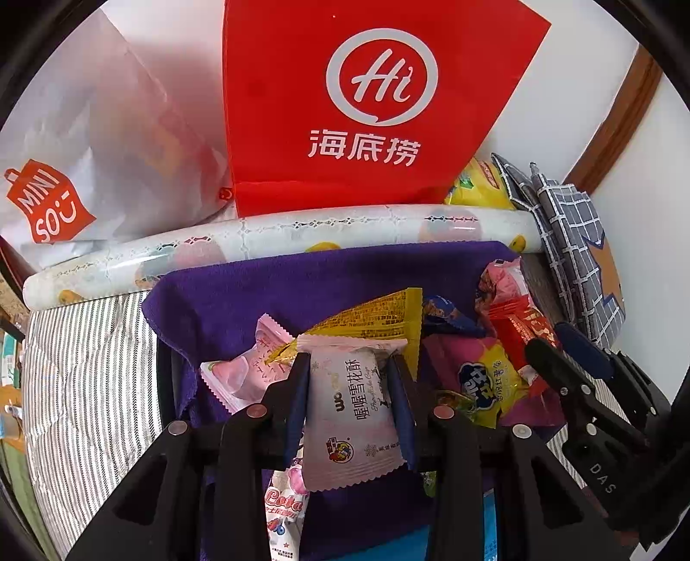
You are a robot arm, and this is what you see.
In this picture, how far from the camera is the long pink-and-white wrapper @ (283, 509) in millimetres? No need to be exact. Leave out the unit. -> 109
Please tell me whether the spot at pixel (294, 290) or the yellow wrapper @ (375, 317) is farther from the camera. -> spot at pixel (294, 290)
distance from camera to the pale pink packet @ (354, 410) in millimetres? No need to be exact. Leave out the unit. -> 98
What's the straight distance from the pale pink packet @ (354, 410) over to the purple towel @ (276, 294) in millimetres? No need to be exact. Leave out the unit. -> 125
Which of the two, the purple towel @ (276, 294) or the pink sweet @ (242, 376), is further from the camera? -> purple towel
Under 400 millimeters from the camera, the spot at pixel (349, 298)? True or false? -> True.
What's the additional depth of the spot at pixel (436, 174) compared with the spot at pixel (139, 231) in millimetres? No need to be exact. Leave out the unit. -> 70
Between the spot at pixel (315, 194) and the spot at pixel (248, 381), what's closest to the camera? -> spot at pixel (248, 381)
